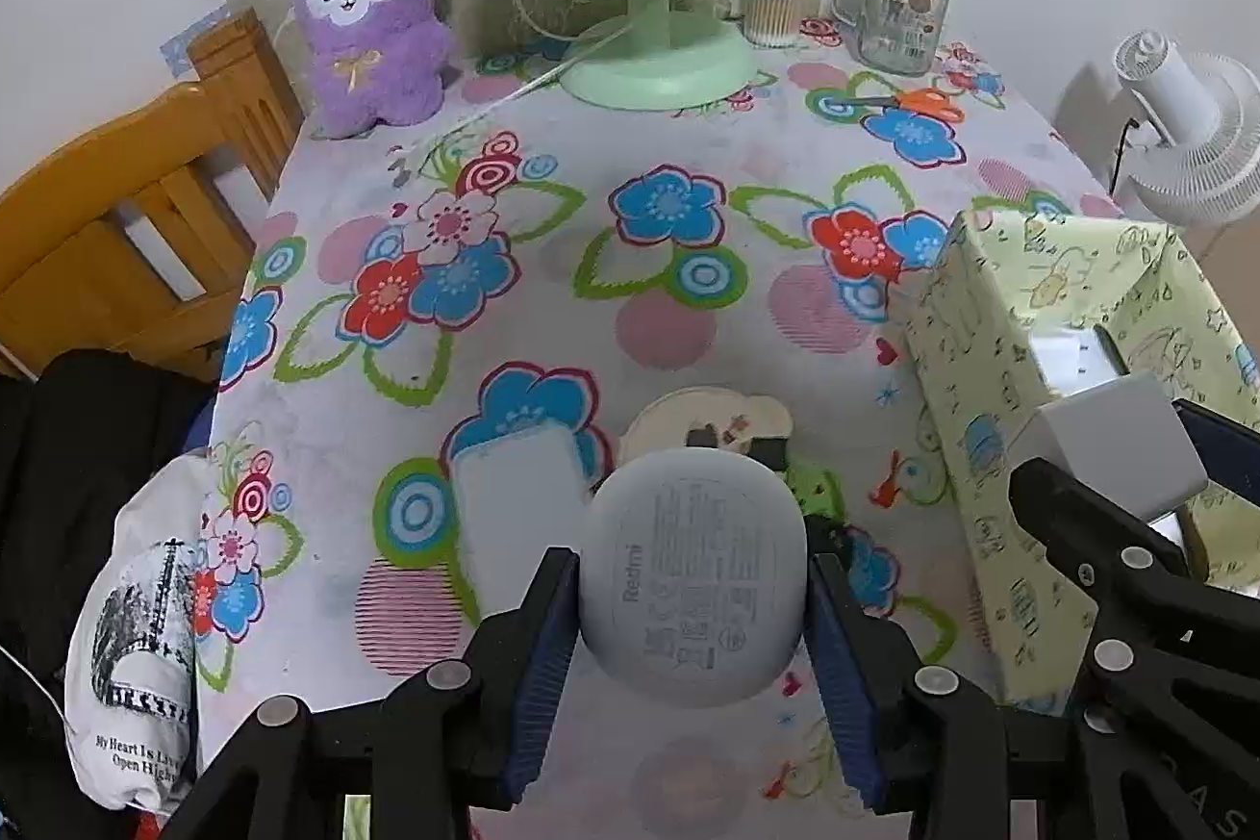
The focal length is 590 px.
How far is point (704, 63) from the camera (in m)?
0.435
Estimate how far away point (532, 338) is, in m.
0.322
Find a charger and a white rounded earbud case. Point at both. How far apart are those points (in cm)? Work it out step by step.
Charger: at (1112, 446), depth ~ 11.8 cm
White rounded earbud case: at (693, 576), depth ~ 10.8 cm
Gap across the image ~ 10.6 cm
Depth gap = 11.8 - 10.8 = 1.0 cm
Distance = sqrt(gap across the image**2 + depth gap**2) = sqrt(10.6**2 + 1.0**2) = 10.6 cm
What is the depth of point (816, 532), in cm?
25.0
